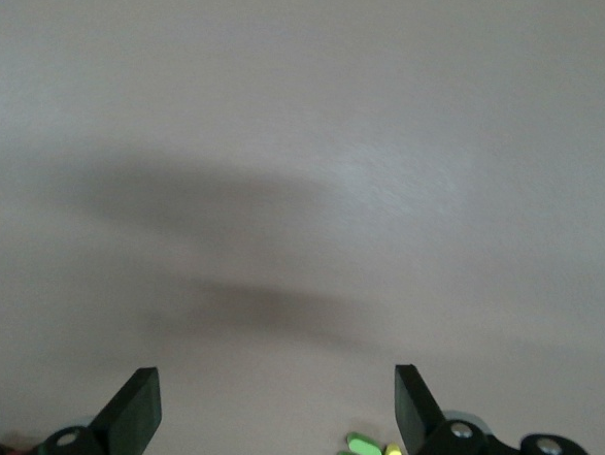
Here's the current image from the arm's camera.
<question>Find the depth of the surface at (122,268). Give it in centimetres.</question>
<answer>Approx. 23.9 centimeters.</answer>
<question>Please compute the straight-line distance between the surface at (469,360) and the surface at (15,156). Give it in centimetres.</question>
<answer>Approx. 30.1 centimeters.</answer>
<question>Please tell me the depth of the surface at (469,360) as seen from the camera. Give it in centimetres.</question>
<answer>Approx. 25.2 centimeters.</answer>
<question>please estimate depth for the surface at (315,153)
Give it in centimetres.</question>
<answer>Approx. 23.6 centimeters.</answer>
